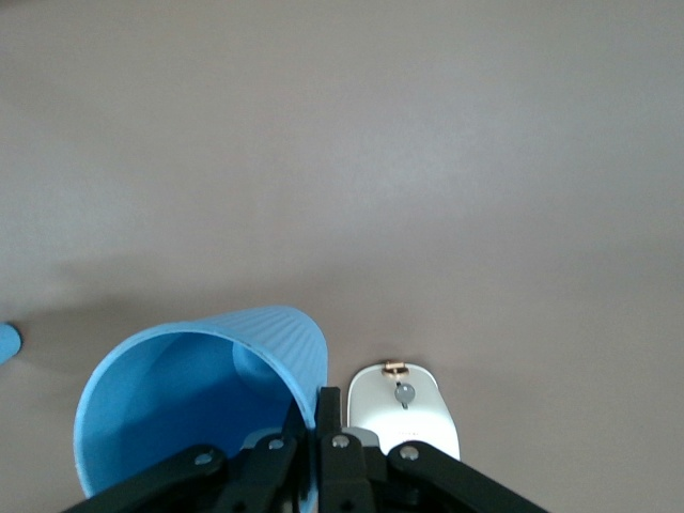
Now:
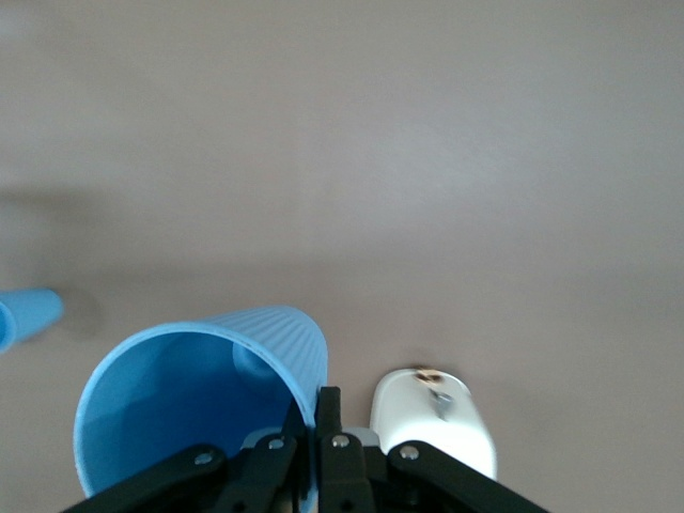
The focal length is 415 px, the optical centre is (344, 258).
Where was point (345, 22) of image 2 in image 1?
[279, 34]
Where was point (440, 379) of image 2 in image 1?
[405, 371]
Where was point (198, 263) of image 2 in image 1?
[159, 282]
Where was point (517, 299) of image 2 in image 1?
[474, 286]
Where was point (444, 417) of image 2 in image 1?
[407, 406]
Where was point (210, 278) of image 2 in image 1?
[172, 296]
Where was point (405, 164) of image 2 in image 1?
[352, 165]
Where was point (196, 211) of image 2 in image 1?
[151, 230]
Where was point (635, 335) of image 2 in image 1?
[588, 308]
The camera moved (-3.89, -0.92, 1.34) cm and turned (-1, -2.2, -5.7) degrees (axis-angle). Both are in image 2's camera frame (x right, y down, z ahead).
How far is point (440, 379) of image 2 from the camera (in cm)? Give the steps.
Match in image 1: (405, 371)
Lens distortion: small
Without the rotation = (405, 371) rotated by (1, 2.2, 5.7) degrees = (410, 370)
Disparity in x = 410 - 440 = -30 px
Pixels from centre = 410 - 344 = 66 px
Depth = (focal length * move right - pixels from centre * move ahead) / disparity = (415 * (-3.89) - 66 * 1.34) / (-30) = (-1614.35 - 88.44) / (-30) = -1702.79 / (-30) = 56.8 cm
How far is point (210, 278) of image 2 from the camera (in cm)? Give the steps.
Match in image 1: (172, 296)
Lens distortion: small
Without the rotation = (172, 296) rotated by (1, 2.2, 5.7) degrees = (188, 272)
Disparity in x = 188 - 210 = -22 px
Pixels from centre = 188 - 344 = -156 px
Depth = (focal length * move right - pixels from centre * move ahead) / disparity = (415 * (-3.89) - (-156) * 1.34) / (-22) = (-1614.35 - (-209.04)) / (-22) = -1405.31 / (-22) = 63.9 cm
